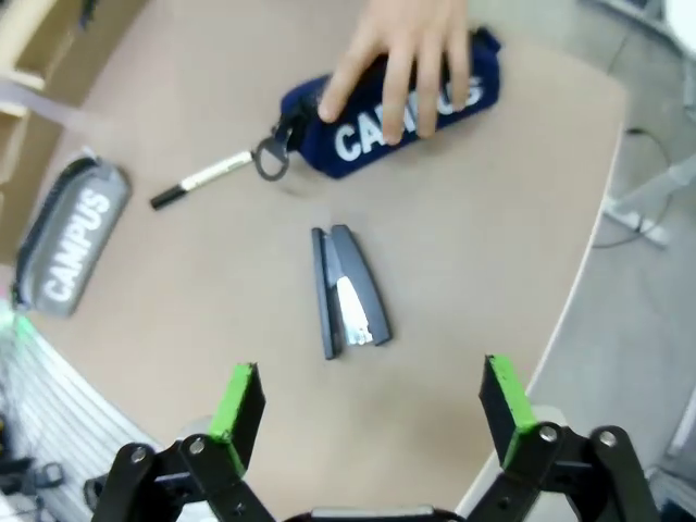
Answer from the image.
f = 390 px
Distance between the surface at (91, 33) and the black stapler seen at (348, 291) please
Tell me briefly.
Straight line: 546 mm.
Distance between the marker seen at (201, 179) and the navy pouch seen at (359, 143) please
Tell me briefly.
Straight line: 183 mm.
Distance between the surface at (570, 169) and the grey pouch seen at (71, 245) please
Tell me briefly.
Straight line: 576 mm.
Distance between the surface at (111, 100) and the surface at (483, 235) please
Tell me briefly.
Straight line: 534 mm.
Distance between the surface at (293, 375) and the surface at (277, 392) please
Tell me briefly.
Straight line: 24 mm.
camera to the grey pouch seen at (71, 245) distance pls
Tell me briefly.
410 mm or so.
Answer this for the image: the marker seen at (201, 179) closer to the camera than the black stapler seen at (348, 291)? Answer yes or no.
No
